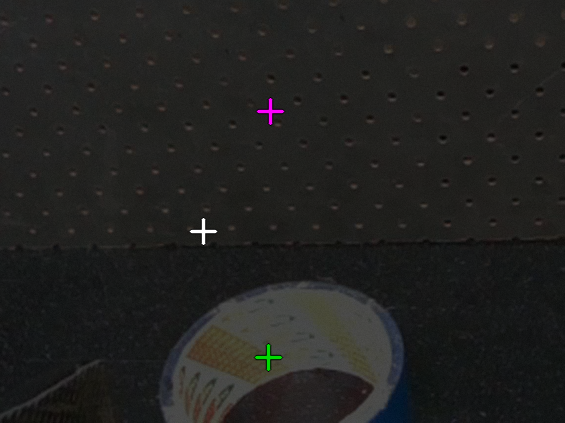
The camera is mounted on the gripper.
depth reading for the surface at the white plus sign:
0.41 metres
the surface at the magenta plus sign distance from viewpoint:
0.36 metres
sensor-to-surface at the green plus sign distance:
0.30 metres
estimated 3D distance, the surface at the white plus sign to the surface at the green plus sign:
0.13 metres
